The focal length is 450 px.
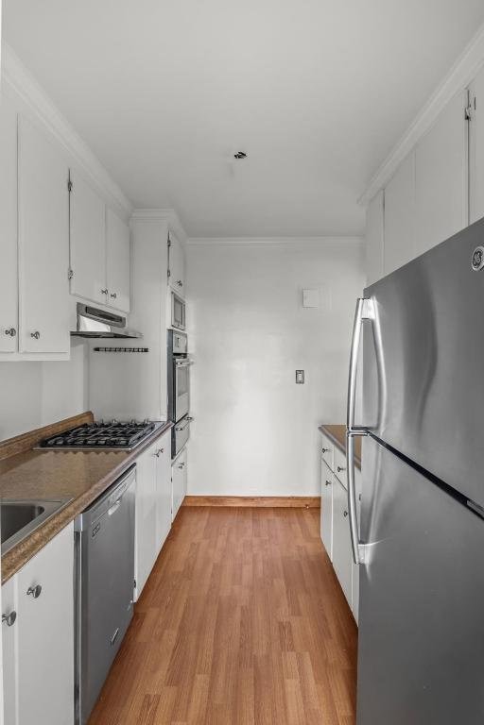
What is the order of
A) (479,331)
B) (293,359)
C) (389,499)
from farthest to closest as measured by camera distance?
(293,359) > (389,499) > (479,331)

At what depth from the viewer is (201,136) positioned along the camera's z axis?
219 centimetres

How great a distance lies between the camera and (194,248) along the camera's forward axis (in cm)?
414

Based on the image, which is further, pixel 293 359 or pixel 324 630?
pixel 293 359

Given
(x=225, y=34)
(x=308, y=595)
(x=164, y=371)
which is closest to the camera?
(x=225, y=34)

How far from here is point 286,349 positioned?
4145 mm

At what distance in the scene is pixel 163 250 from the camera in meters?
3.26

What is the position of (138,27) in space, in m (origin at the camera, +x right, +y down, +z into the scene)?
(-0.34, -1.10, 1.47)

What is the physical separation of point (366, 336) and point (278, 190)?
190cm

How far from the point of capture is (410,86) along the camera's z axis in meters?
1.79

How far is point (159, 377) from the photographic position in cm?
324

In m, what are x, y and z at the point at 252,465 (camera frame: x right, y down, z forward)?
(0.10, 0.96, 4.15)

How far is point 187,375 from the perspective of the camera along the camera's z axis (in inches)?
155

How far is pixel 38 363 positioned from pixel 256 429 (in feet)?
7.09

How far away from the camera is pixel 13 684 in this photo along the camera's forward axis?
1135mm

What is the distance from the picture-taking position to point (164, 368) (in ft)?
10.7

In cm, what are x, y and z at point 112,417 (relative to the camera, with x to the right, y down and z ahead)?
(-93, 40, 323)

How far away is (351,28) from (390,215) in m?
1.10

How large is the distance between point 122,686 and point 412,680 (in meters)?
1.43

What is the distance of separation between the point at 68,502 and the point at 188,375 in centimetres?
254

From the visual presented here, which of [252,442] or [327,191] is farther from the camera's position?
[252,442]

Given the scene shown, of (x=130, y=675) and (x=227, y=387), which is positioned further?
(x=227, y=387)

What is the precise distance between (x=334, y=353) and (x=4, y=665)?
3.45 meters
